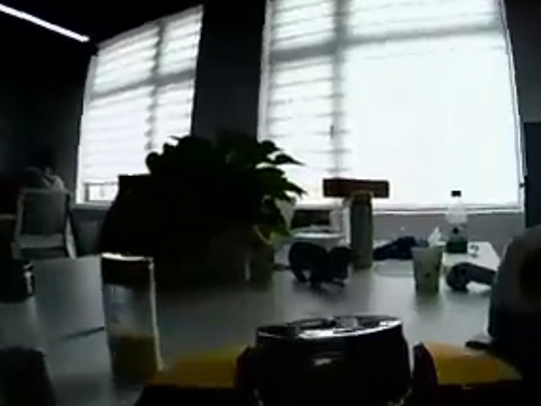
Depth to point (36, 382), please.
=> 26 cm
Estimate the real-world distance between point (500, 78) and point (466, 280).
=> 182 cm
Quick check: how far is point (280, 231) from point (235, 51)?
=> 228 cm
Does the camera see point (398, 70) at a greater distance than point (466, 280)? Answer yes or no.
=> Yes
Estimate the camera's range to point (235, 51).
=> 292 cm
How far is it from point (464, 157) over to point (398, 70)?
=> 70 cm
